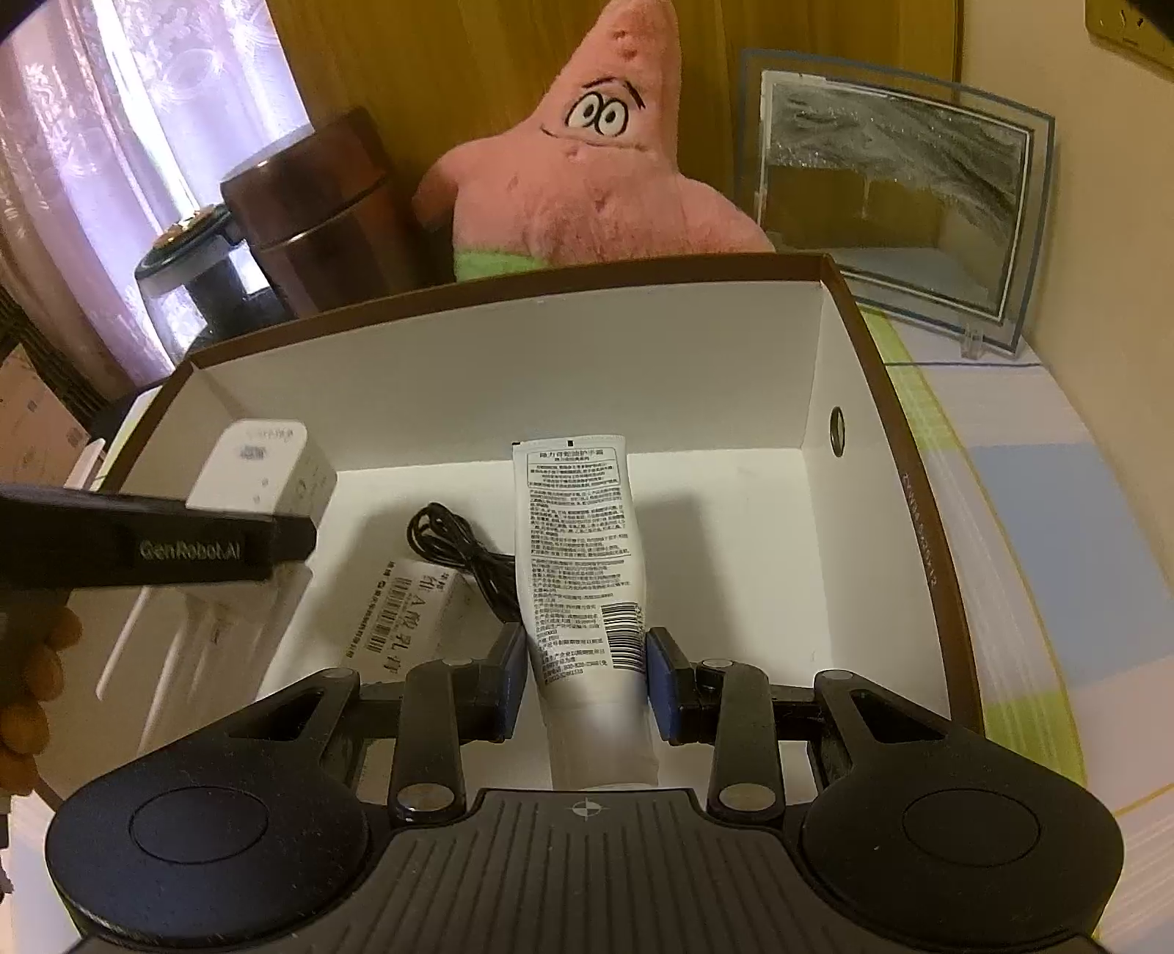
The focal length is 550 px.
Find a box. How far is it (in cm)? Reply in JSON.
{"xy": [797, 551], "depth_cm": 24.5}
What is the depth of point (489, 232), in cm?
28.5
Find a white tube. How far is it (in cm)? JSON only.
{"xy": [577, 541], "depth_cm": 16.2}
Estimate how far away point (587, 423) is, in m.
0.277
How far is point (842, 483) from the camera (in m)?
0.203
